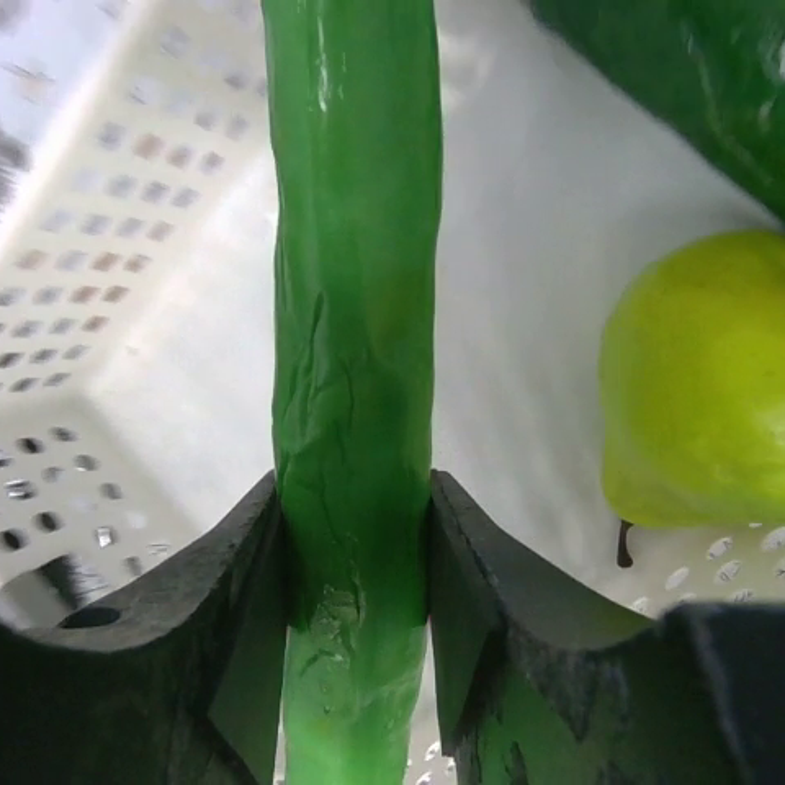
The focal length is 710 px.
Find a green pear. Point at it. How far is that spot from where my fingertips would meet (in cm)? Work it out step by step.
Where the fingertips would meet: at (359, 487), depth: about 14.9 cm
Green pear: at (767, 367), depth: about 14.5 cm
Ahead = object depth - fingertip depth = 14.5 - 14.9 = -0.4 cm
Right of the fingertips: about 8.5 cm
Down from the fingertips: about -2.5 cm
Straight-line distance = sqrt(ahead^2 + right^2 + down^2) = sqrt((-0.4)^2 + 8.5^2 + (-2.5)^2) = 8.9 cm
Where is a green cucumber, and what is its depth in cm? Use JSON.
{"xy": [349, 48], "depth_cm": 9.7}
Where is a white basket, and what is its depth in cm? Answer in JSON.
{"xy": [94, 344], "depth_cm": 27.6}
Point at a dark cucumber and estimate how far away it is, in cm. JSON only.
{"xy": [767, 77], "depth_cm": 15.9}
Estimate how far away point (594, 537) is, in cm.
23.1
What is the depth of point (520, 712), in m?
0.06
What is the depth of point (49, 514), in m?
0.24
